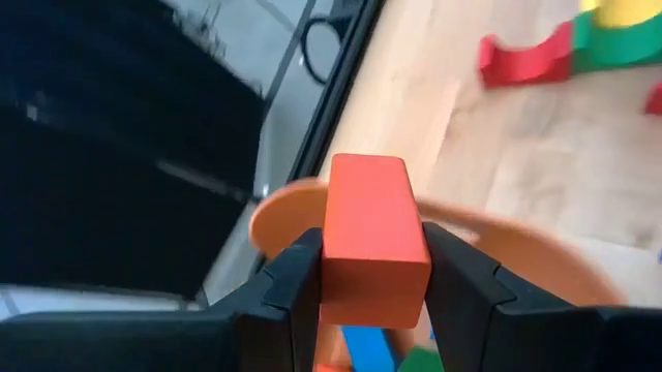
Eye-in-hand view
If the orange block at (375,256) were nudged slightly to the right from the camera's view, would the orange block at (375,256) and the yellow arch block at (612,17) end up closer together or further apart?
closer together

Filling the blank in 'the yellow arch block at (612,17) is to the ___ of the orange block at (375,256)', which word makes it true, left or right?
right

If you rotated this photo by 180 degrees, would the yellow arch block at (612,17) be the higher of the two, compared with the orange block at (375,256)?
no

